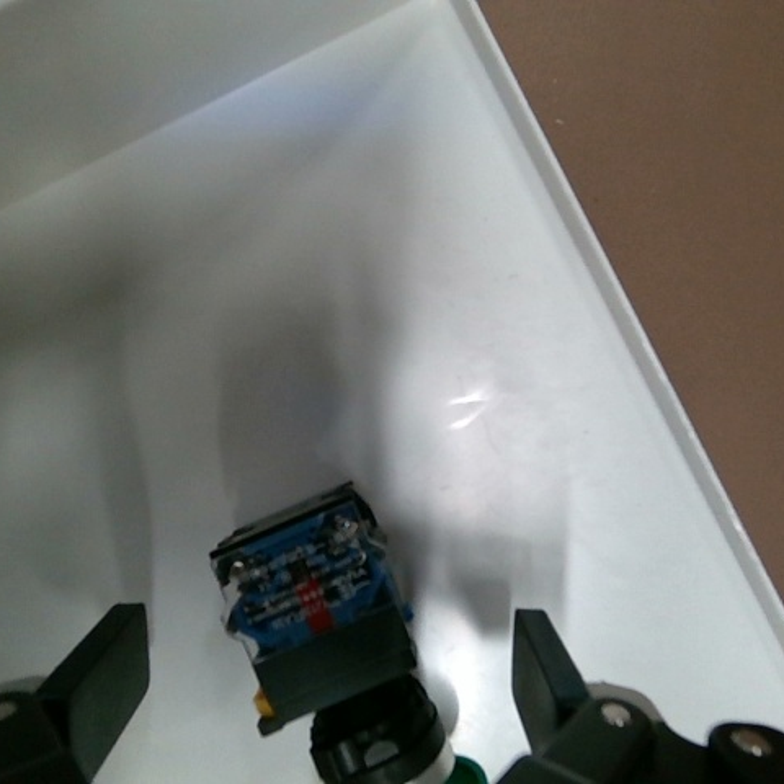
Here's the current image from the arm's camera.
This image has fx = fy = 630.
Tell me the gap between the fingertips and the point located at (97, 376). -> 3.5 in
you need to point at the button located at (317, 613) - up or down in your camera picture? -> up
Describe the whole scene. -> A shiny white bin or tray with raised sides fills most of the view, with a plain brown surface outside it at the upper right. Near the bottom, an electrical push-button switch with a blue and black body and a green end lies between two black gripper fingers. Soft shadows and bright reflections show on the white surface.
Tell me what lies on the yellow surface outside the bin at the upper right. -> That surface is brown, not yellow, and looks essentially bare.
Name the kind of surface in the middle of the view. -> The smooth white inside of a bin or tray
